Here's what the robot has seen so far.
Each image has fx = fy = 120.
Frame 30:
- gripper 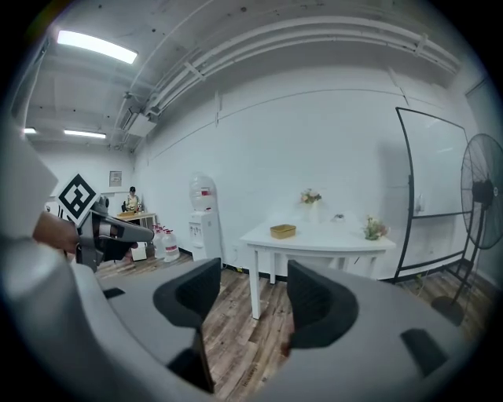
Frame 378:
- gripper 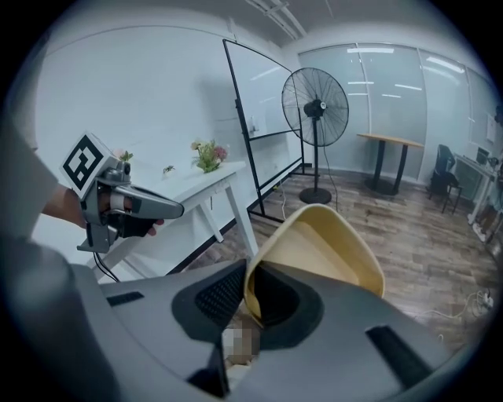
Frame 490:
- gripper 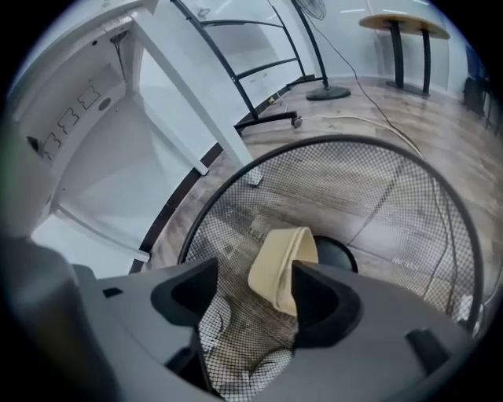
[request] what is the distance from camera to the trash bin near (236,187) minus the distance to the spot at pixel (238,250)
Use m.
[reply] 0.18
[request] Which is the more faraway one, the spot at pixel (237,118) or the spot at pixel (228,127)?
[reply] spot at pixel (237,118)
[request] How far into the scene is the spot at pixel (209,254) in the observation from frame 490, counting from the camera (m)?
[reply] 0.42
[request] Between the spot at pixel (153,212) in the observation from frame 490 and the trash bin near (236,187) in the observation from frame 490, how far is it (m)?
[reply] 0.60
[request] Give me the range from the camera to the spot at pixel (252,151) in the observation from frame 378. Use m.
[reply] 1.34
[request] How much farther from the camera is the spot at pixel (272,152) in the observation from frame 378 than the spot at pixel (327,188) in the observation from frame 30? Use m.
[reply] 0.65
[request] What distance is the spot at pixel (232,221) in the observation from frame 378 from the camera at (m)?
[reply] 1.30
